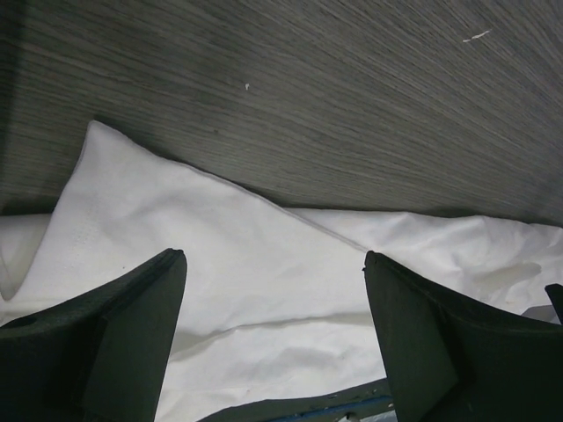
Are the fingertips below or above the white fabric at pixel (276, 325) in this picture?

above

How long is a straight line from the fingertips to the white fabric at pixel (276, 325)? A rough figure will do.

17 centimeters

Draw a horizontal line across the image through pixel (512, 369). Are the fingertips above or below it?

above

